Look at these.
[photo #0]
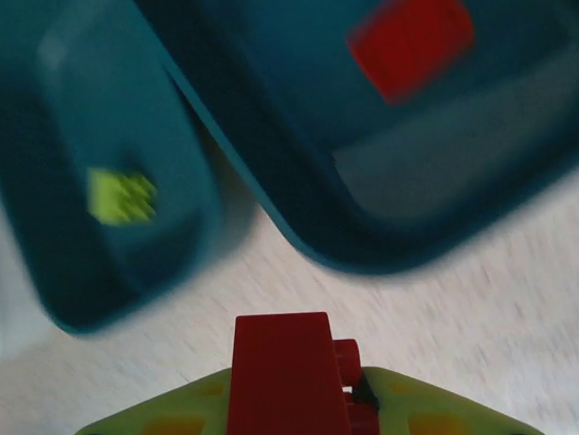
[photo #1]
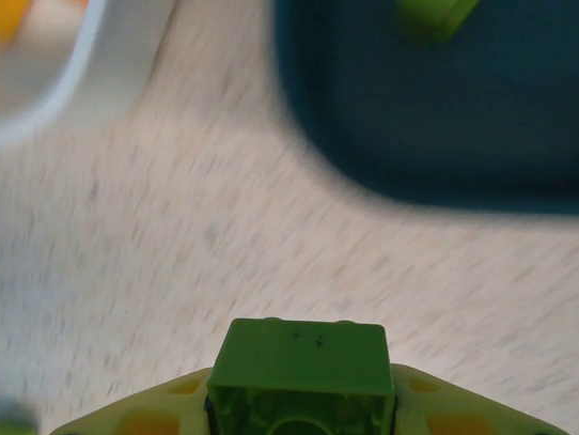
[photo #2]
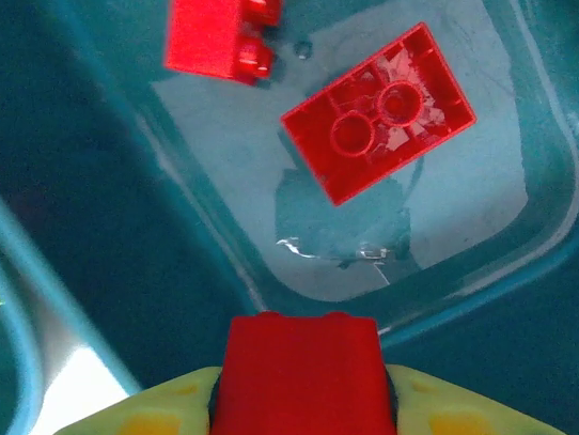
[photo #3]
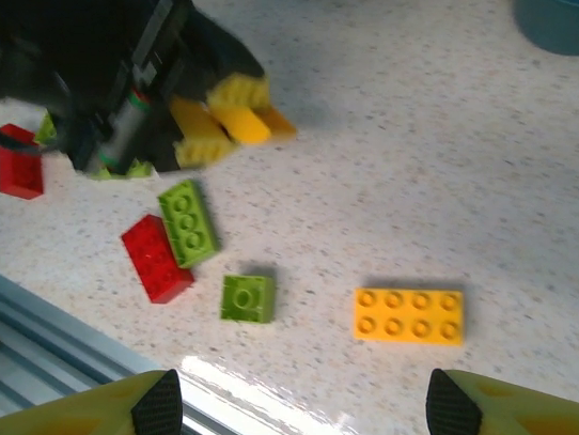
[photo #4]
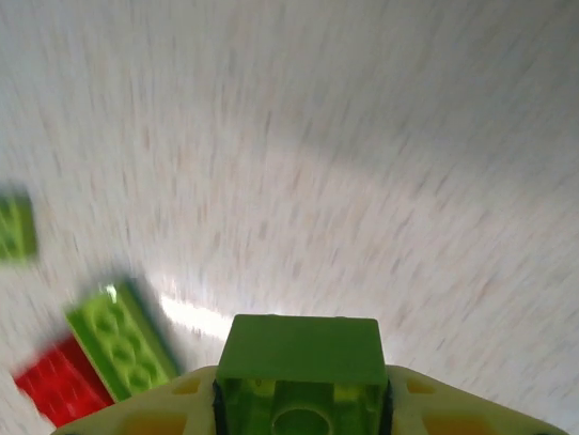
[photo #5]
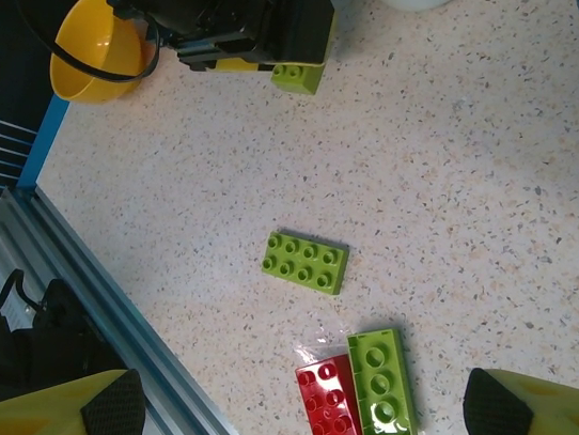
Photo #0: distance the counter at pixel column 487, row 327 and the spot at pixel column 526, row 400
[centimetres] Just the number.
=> 4.0
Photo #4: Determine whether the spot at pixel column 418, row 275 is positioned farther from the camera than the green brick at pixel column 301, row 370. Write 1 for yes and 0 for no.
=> 1
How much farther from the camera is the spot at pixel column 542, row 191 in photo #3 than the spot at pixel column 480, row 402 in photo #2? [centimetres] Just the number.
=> 18.3
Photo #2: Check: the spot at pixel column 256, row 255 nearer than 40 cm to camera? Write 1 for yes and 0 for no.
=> 1
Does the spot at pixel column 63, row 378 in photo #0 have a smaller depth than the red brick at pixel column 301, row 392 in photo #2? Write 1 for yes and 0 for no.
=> 0
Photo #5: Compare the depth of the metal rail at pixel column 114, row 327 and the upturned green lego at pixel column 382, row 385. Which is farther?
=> metal rail
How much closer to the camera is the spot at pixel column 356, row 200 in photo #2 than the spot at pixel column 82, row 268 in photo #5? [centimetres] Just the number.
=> 31.4
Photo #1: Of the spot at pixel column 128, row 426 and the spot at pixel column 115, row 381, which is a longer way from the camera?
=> spot at pixel column 115, row 381
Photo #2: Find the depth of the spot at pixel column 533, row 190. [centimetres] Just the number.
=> 14.2
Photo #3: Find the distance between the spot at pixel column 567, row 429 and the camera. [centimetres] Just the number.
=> 6.6
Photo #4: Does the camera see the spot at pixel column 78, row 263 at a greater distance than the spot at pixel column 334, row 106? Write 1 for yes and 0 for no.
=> 1
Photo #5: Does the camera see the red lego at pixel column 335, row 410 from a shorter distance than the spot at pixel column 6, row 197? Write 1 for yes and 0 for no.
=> 1
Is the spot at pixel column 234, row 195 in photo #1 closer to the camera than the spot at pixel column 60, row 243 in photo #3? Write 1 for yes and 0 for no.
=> 1
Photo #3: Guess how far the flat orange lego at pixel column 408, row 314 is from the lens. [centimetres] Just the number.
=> 24.6
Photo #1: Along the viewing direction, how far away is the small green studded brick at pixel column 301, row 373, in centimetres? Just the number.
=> 7.3
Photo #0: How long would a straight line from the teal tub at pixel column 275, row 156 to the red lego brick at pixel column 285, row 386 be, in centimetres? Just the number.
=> 16.2
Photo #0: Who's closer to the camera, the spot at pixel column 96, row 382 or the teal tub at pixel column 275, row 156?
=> teal tub at pixel column 275, row 156
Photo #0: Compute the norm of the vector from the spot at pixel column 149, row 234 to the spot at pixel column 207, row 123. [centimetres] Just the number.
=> 14.1
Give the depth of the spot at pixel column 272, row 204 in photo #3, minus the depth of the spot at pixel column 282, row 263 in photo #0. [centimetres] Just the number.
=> 5.2
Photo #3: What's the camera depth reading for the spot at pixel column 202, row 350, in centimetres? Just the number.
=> 30.9
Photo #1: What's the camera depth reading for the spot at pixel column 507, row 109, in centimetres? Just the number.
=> 17.5
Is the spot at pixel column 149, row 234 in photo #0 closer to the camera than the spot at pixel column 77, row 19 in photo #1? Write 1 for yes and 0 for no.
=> 0
